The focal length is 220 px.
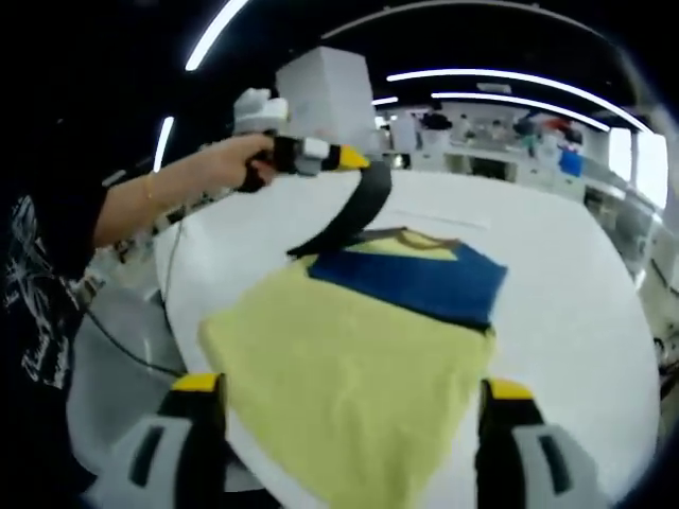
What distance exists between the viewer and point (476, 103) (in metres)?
4.081

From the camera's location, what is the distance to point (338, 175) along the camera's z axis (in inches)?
47.97

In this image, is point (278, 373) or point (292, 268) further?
point (292, 268)

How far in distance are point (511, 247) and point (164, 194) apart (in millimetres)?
557

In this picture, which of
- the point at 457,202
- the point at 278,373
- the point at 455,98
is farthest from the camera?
the point at 455,98

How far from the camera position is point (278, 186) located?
1.343 metres

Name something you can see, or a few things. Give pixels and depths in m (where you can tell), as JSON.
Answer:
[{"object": "white table", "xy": [573, 318]}, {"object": "yellow T-shirt", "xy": [350, 339], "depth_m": 0.257}, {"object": "blue chest band", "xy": [414, 278]}]

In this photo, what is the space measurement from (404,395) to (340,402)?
0.205 feet

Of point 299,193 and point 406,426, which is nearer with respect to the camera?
point 406,426

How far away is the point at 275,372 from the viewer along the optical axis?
9.04 inches

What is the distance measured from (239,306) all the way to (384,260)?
260 mm

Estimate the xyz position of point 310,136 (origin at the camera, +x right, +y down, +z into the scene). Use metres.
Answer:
(-0.515, -1.901, 2.595)

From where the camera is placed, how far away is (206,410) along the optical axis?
6.4cm

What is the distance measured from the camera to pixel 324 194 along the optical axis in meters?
0.876

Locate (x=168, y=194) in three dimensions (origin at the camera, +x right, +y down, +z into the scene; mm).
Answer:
(-194, -88, 172)

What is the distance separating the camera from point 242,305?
34.2cm

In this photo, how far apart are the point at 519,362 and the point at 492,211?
1.569 ft

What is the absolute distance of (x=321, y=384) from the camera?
21.2 cm
